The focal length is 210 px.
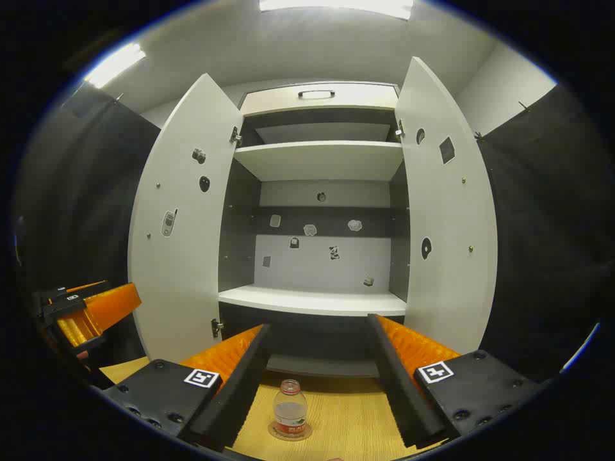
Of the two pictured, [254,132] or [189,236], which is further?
[254,132]

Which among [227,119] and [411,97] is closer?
[411,97]

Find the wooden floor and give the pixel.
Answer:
(345, 416)

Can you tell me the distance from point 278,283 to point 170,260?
52.7 centimetres

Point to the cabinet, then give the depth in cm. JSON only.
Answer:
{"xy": [319, 301], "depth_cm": 55.2}

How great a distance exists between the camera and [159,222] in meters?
0.298

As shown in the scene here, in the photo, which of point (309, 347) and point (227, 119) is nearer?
point (227, 119)

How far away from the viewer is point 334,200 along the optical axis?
2.672ft

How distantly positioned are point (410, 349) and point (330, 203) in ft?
2.489

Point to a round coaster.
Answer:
[284, 437]

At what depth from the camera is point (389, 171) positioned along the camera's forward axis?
66.4 centimetres

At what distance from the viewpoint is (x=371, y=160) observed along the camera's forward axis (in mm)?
593

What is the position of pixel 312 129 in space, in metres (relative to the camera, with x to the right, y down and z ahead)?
(0.017, -0.420, 0.667)

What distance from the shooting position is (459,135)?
0.207 meters

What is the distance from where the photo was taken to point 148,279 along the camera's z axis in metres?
0.261

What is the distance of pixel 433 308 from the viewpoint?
11.72 inches

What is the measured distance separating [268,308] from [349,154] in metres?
0.537

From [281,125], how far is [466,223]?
66.9 cm

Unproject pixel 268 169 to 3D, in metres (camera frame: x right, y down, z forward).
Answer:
(-0.144, -0.252, 0.703)

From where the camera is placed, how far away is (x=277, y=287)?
0.754 metres
